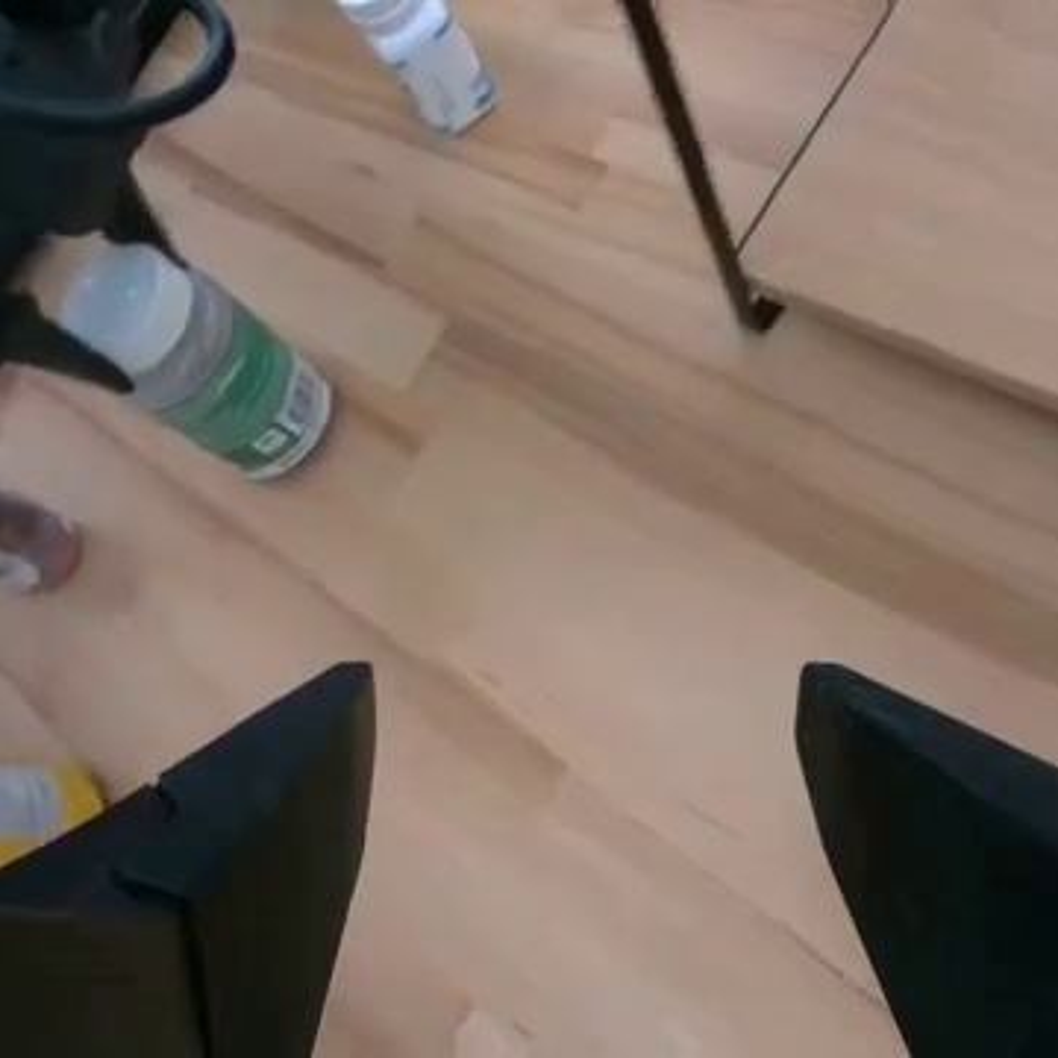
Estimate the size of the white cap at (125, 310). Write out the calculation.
Real size ≈ 4.4 cm
Endpoints: (97, 351), (162, 257)
Size in pixels = √((162 − 97)² + (351 − 257)²) = 114 px
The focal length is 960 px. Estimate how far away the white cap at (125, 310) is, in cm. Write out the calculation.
Distance = focal length × real size / size in pixels = 960 × 4.4 / 114 = 37.1 cm
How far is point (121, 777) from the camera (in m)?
0.449
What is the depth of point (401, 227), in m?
0.473
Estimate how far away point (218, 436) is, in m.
0.412
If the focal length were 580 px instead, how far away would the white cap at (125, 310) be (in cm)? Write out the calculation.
Distance = focal length × real size / size in pixels = 580 × 4.4 / 114 = 22.4 cm
